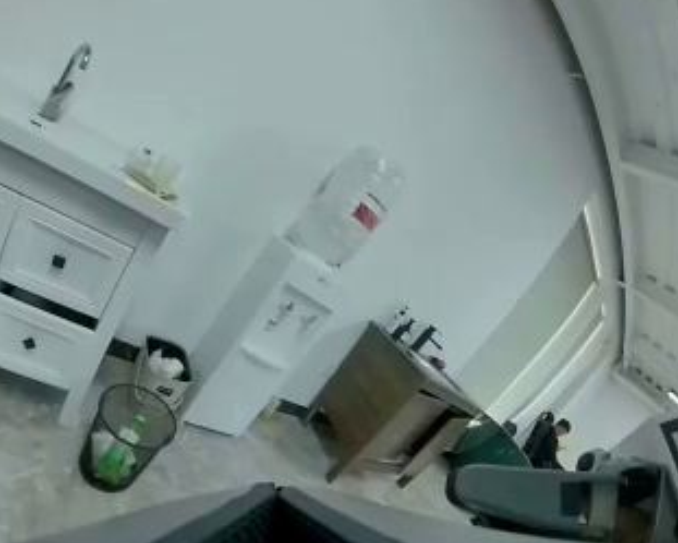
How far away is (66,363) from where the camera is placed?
0.681 m

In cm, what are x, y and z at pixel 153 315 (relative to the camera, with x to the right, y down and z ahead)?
(-77.0, 16.5, 122.3)

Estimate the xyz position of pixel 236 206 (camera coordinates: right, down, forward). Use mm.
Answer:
(-391, -264, 1248)

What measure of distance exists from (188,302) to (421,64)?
146.1 centimetres

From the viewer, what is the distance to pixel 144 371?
103.6cm

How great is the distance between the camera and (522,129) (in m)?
1.872

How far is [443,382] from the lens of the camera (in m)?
1.727

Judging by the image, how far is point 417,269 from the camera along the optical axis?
187.0 cm

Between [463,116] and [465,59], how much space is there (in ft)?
0.903

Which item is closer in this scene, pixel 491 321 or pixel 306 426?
pixel 306 426

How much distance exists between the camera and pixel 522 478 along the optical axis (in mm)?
157

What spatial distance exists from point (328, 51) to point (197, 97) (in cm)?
52.7

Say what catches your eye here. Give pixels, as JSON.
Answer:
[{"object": "mesh waste bin", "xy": [125, 437]}]

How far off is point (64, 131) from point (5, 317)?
24.13 inches

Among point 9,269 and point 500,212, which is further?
point 500,212

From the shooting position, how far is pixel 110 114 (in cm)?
90.0

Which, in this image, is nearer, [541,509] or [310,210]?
[541,509]

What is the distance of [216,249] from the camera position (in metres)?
1.268
